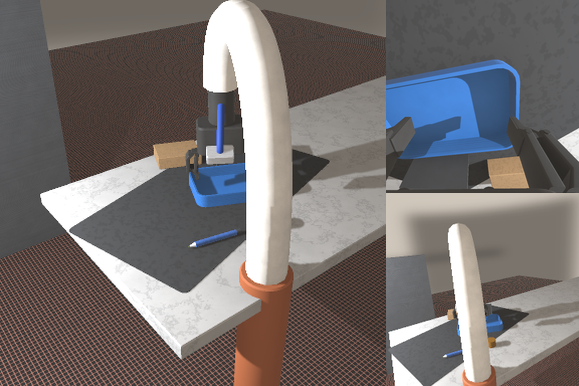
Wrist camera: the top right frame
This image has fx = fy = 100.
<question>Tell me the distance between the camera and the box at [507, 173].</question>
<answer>175 mm</answer>
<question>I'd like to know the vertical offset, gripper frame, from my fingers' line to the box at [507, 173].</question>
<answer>117 mm down</answer>
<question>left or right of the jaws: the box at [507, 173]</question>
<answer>right</answer>
